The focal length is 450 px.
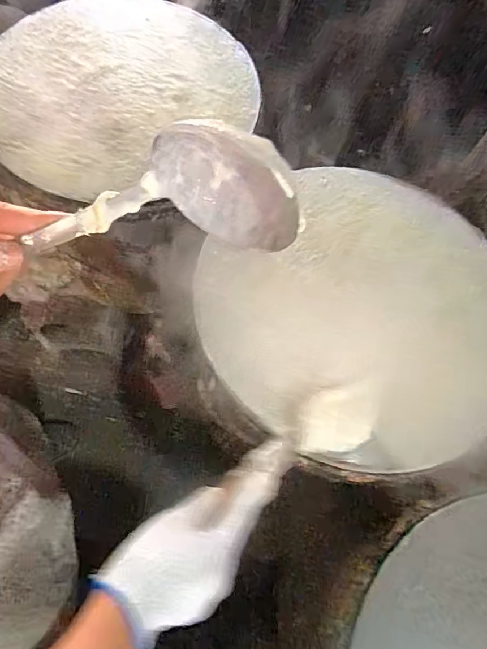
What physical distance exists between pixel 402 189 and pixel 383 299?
0.184 meters

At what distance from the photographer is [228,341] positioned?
1.694ft

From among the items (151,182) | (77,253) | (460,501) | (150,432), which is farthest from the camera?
(150,432)

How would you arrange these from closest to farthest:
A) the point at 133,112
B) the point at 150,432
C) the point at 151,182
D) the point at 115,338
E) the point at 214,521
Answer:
the point at 151,182 → the point at 214,521 → the point at 133,112 → the point at 115,338 → the point at 150,432

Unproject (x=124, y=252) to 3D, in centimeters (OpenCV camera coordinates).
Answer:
(-19.4, -11.6, 71.5)

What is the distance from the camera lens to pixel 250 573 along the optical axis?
1.523ft

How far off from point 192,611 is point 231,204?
33.3cm

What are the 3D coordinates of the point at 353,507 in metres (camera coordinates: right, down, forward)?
(0.113, 0.191, 0.483)

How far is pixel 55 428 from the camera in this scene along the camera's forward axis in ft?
4.215

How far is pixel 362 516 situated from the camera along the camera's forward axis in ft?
1.568

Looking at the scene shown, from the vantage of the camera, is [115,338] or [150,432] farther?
[150,432]

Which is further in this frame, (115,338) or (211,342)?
(115,338)

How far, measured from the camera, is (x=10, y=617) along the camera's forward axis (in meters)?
0.609

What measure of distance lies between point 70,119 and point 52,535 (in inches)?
25.88

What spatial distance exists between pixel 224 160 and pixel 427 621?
0.452 m

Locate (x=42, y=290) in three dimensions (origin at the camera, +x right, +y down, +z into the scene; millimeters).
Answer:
(-407, -68, 883)

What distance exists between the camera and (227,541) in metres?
0.395

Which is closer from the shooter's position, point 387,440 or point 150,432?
point 387,440

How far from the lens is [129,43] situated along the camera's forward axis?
657 mm

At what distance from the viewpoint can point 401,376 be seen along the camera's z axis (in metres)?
0.513

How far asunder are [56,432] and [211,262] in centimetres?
97.0

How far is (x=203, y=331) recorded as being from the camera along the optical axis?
0.520m

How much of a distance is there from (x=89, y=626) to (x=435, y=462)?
36.2cm
